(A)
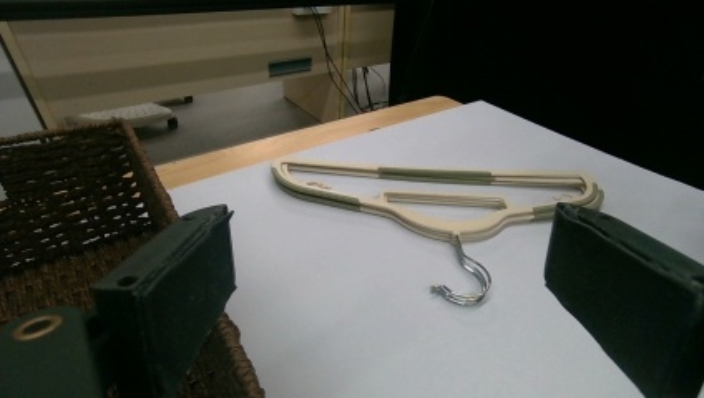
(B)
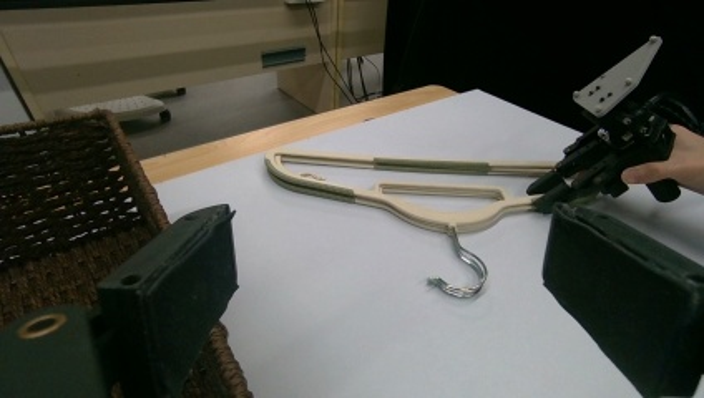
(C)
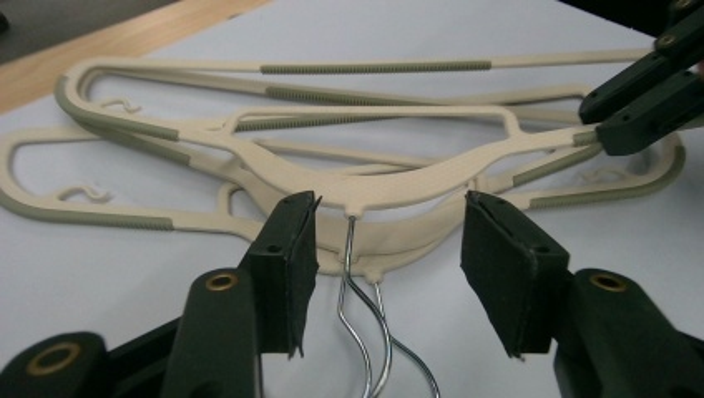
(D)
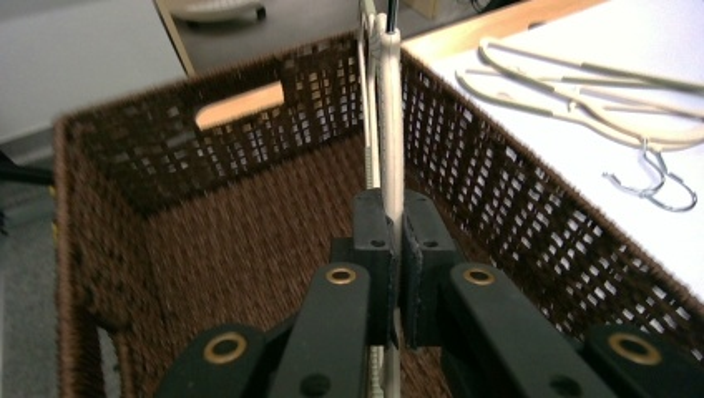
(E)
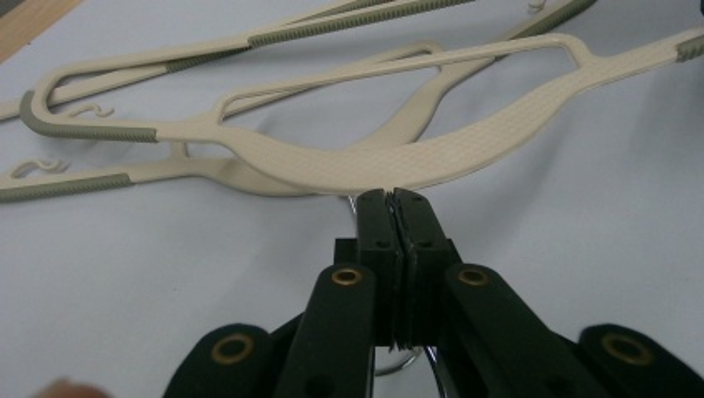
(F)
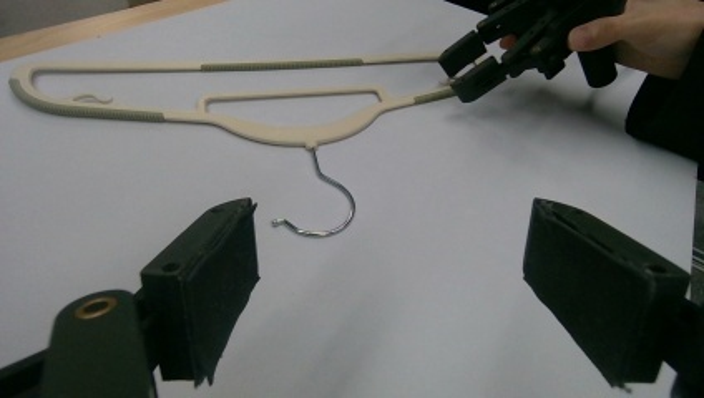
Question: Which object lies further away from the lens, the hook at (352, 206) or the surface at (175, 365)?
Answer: the hook at (352, 206)

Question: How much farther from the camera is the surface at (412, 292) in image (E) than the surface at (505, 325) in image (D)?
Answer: 2.1cm

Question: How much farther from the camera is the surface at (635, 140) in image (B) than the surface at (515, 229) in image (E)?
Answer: 19.9cm

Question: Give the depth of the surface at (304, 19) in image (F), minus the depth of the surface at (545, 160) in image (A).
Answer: -12.8cm

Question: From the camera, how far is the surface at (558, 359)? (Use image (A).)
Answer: 28.1cm

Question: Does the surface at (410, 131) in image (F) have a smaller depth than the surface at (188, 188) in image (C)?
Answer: no

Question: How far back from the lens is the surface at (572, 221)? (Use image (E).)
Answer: 15.1cm

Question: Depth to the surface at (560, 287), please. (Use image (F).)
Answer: 8.5cm

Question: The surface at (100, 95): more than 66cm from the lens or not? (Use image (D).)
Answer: yes

